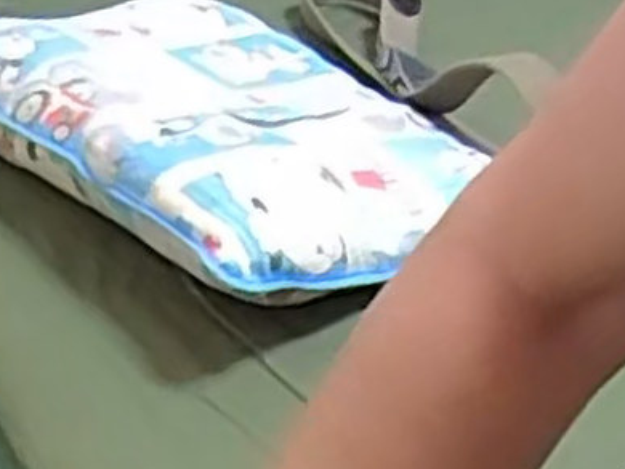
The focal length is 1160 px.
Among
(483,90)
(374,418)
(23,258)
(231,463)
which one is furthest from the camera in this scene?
(483,90)

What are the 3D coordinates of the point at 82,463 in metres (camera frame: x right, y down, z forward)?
(-0.116, 0.115, 0.596)

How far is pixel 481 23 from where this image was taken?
1.116 m

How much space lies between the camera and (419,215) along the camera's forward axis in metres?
0.688

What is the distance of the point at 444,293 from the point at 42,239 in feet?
1.386

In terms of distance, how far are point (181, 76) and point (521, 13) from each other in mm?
446

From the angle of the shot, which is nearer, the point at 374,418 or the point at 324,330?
the point at 374,418

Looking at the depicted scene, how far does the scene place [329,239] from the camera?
2.099 ft

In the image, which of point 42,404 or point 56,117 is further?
point 56,117

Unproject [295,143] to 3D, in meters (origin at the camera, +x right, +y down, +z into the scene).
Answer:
(-0.010, -0.056, 0.702)

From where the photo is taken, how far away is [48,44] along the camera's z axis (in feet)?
2.715

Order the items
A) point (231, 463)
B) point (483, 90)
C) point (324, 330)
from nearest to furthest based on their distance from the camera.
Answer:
1. point (231, 463)
2. point (324, 330)
3. point (483, 90)

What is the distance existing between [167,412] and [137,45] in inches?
13.16

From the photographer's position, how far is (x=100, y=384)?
0.631m

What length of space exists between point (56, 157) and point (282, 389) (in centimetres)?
22.1

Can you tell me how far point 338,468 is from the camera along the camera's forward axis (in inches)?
15.77

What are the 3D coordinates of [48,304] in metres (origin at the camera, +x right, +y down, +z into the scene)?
(-0.154, 0.041, 0.678)

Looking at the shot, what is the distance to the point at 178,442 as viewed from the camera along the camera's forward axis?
60.1cm

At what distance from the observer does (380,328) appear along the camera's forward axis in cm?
39.5

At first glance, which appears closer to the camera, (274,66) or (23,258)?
(23,258)

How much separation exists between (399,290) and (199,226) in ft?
0.754

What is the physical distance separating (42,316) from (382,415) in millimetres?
333

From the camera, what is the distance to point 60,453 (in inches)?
23.81
